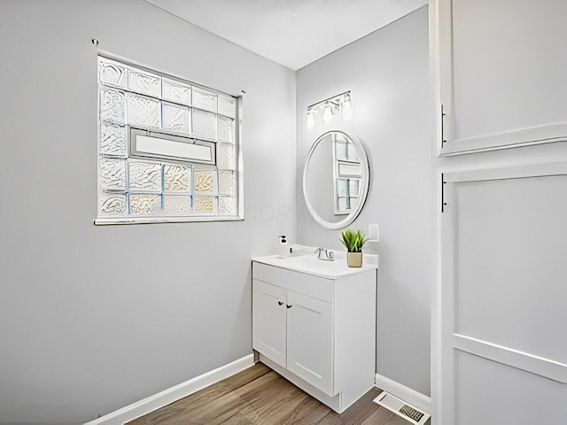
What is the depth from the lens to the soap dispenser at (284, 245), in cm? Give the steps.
Opposite edges: (283, 235), (285, 257)
Real size parallel to the image plane: about 19.0 cm
Size in the image = sqrt((285 - 283)^2 + (257 - 235)^2) = 22 px
Focal length: about 300 px
Distance = focal length * real size / size in the image = 300 * 19.0 / 22 = 259.1 cm
